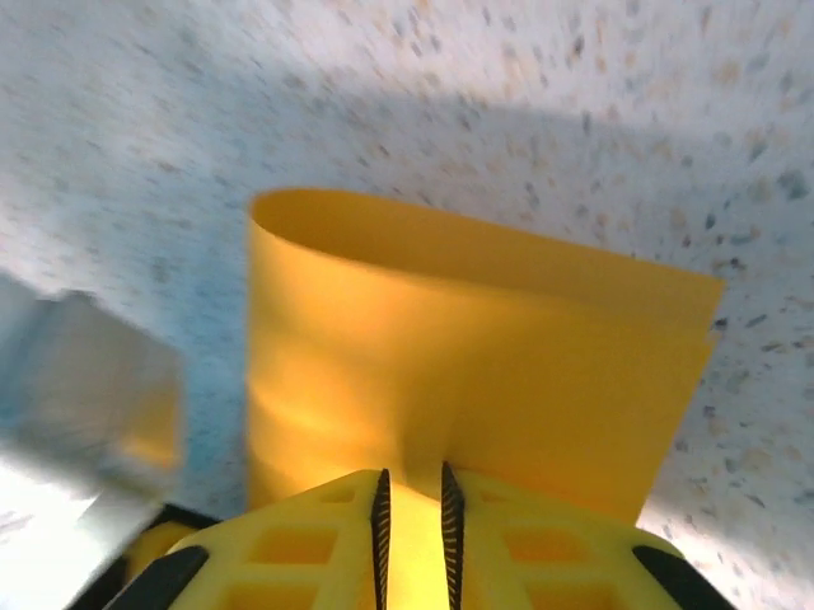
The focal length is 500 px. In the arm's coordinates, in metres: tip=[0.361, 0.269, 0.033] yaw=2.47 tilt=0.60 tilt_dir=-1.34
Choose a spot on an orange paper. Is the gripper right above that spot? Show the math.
Orange paper: pixel (422, 337)
Going straight down, the gripper lands at: (448, 466)
Offset right in the image ≈ -0.004 m
Offset up in the image ≈ 0.027 m
Image right, in the arm's axes = (cos(yaw), sin(yaw)) = (cos(2.47), sin(2.47)) = (-0.783, 0.622)
Image up, in the arm's axes = (-sin(yaw), cos(yaw)) = (-0.622, -0.783)
Move = offset right · image right + offset up · image up = -0.004 · (-0.783, 0.622) + 0.027 · (-0.622, -0.783) = (-0.014, -0.024) m
Target = tip + move = (0.361, 0.269) + (-0.014, -0.024) = (0.347, 0.245) m
Length of the move = √((-0.014)² + (-0.024)²) = 0.028 m
Lined up (within 0.02 m)? 0.028 ≥ 0.02, so no
